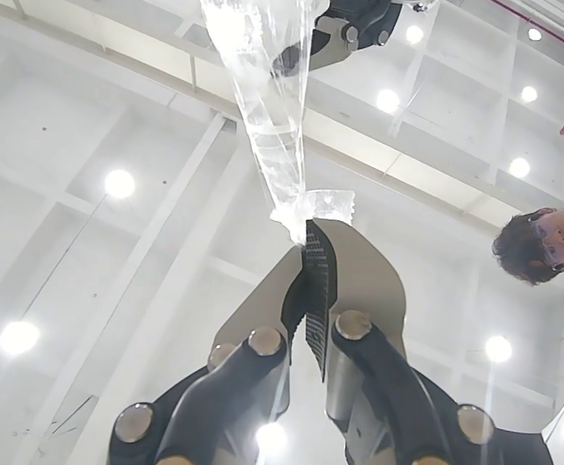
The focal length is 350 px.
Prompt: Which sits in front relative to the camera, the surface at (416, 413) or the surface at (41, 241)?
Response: surface at (416, 413)

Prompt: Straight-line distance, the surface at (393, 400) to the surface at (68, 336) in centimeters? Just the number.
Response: 403.6

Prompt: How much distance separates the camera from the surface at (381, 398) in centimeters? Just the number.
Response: 8.7

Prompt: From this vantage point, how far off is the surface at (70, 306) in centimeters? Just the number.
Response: 351.3

